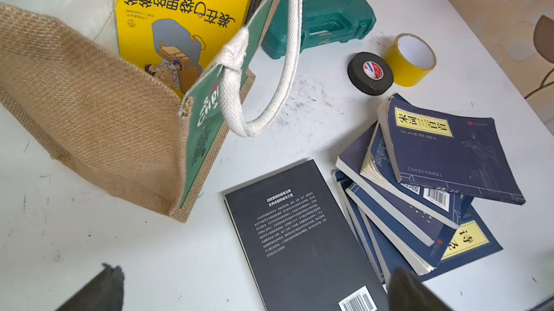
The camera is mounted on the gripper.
Query: In pixel coordinates with the origin at the top-left and y increasing downward, which has the smaller y value: the black book @ (325, 298) or the black tape roll?
a. the black book b. the black tape roll
Result: b
Query: Would the black tape roll be in the half of this photo touching the neighbouring image if the neighbour went on the right?
a. no b. yes
Result: b
Query: Which image half, right or left, should the arm drop a lid in so it shares a side with the black tape roll?
a. right b. left
Result: a
Query: In pixel coordinates, is x of the black book @ (325, 298) minus x of the navy book @ (444, 149) negative or positive?
a. positive b. negative
Result: b
